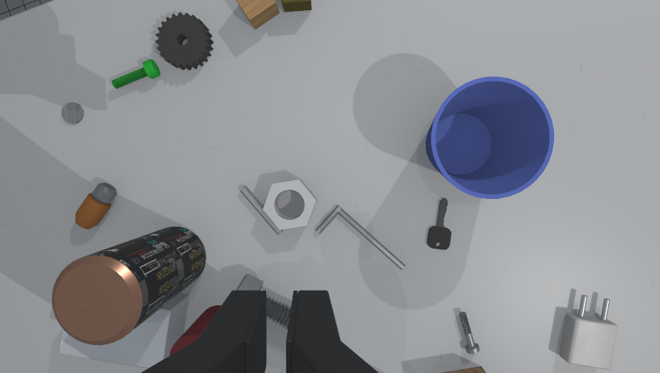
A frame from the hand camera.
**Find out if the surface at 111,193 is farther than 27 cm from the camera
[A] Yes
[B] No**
A

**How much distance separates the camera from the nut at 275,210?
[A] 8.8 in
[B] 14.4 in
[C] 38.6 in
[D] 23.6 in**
B

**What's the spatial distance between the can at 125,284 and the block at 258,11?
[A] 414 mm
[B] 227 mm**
B

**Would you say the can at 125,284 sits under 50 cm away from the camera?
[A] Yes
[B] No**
A

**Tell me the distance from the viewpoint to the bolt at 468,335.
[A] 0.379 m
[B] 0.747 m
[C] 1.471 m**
A

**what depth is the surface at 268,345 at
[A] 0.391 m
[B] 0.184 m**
A

